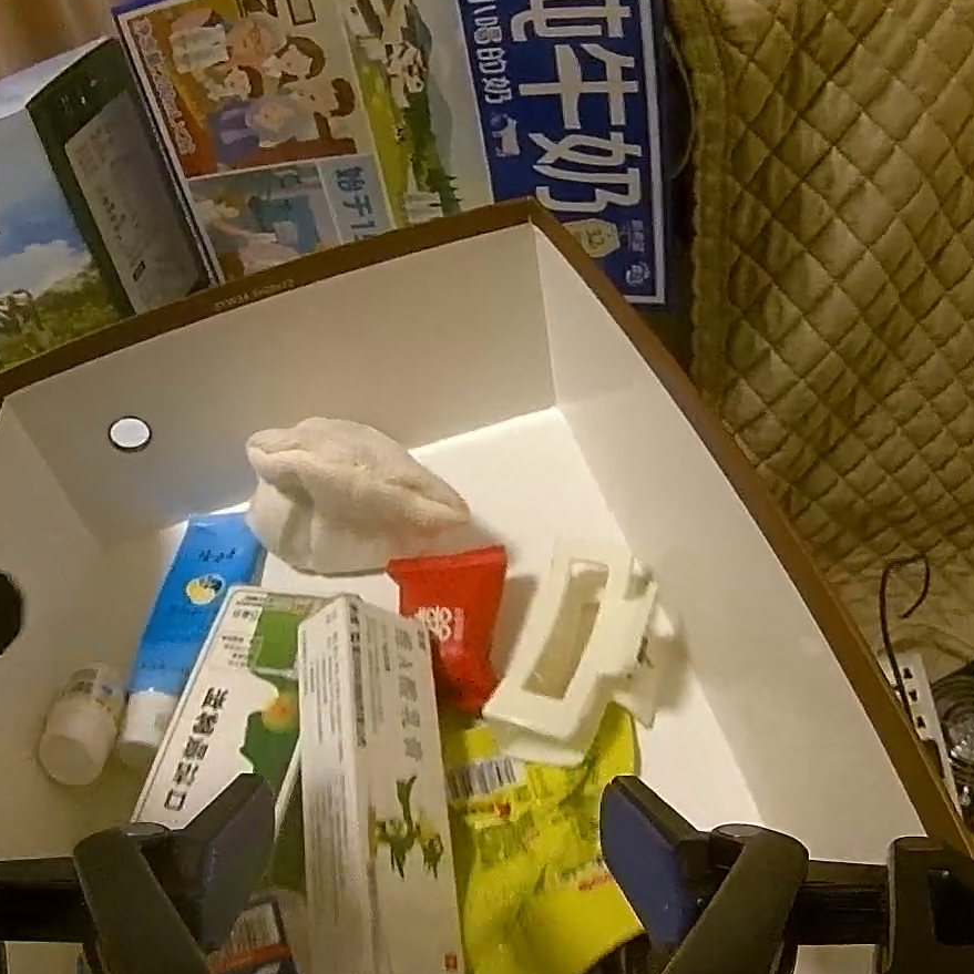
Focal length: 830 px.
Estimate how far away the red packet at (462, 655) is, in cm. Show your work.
Real size ≈ 6.1 cm
Endpoints: (446, 554), (471, 712)
Size in pixels = √((471 - 446)² + (712 - 554)²) = 160 px
Distance from the camera = focal length × real size / size in pixels = 830 × 6.1 / 160 = 31.6 cm
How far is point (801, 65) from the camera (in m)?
0.353
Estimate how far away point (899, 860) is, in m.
0.078
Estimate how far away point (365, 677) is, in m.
0.260
